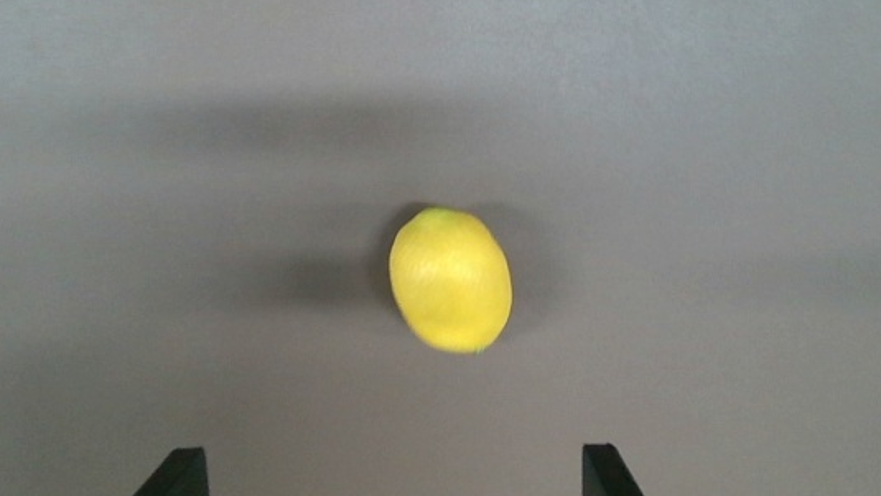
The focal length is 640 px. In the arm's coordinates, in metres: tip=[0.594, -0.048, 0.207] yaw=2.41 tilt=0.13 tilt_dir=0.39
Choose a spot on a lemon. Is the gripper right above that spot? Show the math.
Lemon: pixel (452, 277)
Spot straight below the gripper: (430, 272)
Offset right in the image ≈ 0.010 m
Offset up in the image ≈ -0.003 m
Image right, in the arm's axes = (cos(yaw), sin(yaw)) = (cos(2.41), sin(2.41)) = (-0.744, 0.668)
Image up, in the arm's axes = (-sin(yaw), cos(yaw)) = (-0.668, -0.744)
Move = offset right · image right + offset up · image up = 0.010 · (-0.744, 0.668) + (-0.003) · (-0.668, -0.744) = (-0.005, 0.009) m
New position = tip + move = (0.594, -0.048) + (-0.005, 0.009) = (0.589, -0.039) m
Distance to move = √((-0.005)² + 0.009²) = 0.010 m
Lined up (within 0.02 m)? 0.010 < 0.02, so yes
